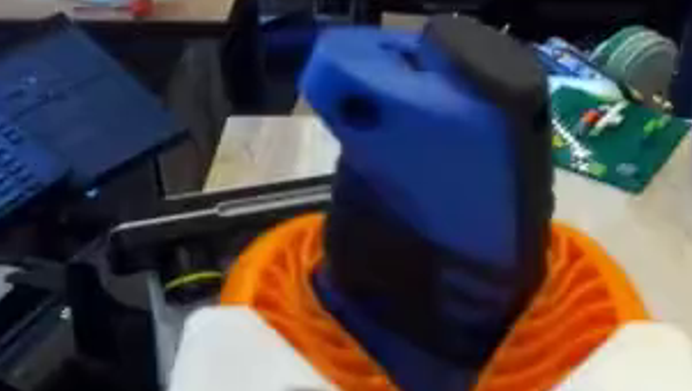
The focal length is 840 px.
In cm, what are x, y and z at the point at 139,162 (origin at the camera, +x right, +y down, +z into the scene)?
(-20.9, -3.4, 87.8)

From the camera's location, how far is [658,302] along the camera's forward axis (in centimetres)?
67.5

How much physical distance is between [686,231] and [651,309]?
4.64 inches

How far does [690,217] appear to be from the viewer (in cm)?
76.7

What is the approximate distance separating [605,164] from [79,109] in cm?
56.5

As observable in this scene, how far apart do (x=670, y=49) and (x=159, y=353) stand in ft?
3.320

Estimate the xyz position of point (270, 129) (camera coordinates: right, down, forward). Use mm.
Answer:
(-81, -71, 917)

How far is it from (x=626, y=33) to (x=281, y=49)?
1.737 meters

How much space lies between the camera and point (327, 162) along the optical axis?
0.861 metres

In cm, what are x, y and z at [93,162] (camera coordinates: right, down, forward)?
(-25.2, -3.4, 86.8)

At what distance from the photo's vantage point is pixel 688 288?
68.6 centimetres

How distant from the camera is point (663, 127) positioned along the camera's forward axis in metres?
0.892

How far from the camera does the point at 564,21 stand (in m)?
2.239

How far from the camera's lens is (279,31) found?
2781 mm

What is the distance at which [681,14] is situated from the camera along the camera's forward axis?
212.1cm

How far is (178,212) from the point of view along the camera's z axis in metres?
0.280
